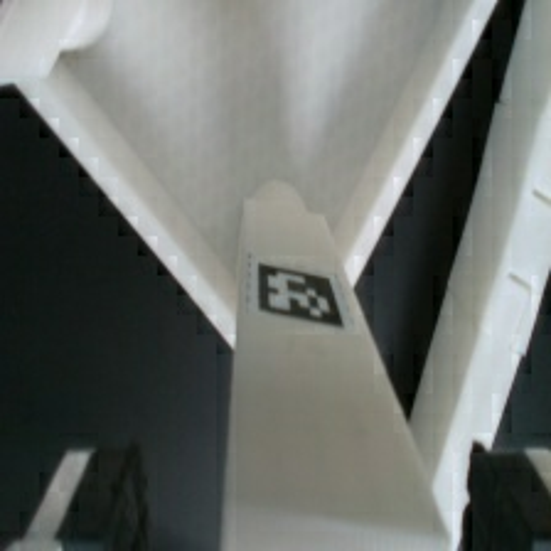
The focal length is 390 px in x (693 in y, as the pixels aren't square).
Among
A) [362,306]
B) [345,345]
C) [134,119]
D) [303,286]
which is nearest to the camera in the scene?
[345,345]

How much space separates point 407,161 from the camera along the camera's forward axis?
5.99 inches

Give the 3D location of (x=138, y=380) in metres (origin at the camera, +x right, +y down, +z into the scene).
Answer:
(-0.069, 0.030, 0.191)

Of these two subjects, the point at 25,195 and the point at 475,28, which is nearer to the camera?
the point at 475,28

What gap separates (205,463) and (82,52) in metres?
0.122

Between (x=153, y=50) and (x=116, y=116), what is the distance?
0.023m

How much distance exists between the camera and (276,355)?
0.082 metres

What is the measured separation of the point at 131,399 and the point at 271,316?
12.5cm

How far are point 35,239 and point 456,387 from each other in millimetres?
191

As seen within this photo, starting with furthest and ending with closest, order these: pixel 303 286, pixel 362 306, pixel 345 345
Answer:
pixel 362 306
pixel 303 286
pixel 345 345

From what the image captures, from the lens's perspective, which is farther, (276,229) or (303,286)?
(276,229)

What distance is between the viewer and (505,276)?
0.158m

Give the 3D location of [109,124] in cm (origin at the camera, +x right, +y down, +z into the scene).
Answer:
(-7.2, -3.5, 16.5)

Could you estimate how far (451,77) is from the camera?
5.87 inches

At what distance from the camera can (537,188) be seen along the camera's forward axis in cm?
15.1

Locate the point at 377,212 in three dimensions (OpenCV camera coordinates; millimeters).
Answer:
(39, -13, 155)

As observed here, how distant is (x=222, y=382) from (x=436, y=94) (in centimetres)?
12.1

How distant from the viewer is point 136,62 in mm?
162

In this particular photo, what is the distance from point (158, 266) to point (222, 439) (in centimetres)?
5.9

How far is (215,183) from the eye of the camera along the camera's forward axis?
0.569 ft

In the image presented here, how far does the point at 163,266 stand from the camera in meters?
0.181

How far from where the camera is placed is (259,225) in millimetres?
146

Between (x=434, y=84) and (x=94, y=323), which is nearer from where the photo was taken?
(x=434, y=84)
